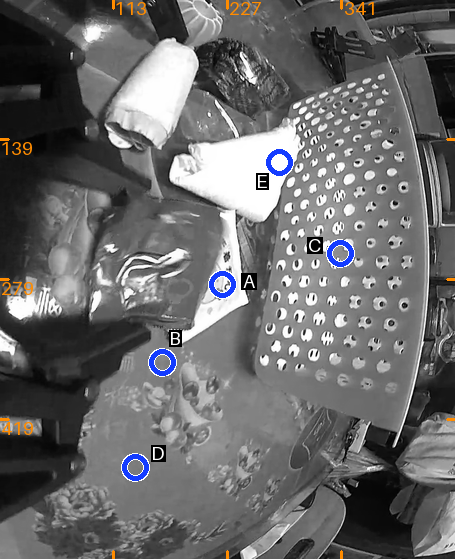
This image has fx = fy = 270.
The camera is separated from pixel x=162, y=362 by 15 cm.
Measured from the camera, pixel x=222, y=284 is 17 cm away.
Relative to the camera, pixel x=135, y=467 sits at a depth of 13 cm.
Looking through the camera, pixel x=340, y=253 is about 16 cm away.
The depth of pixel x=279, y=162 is 16 cm.
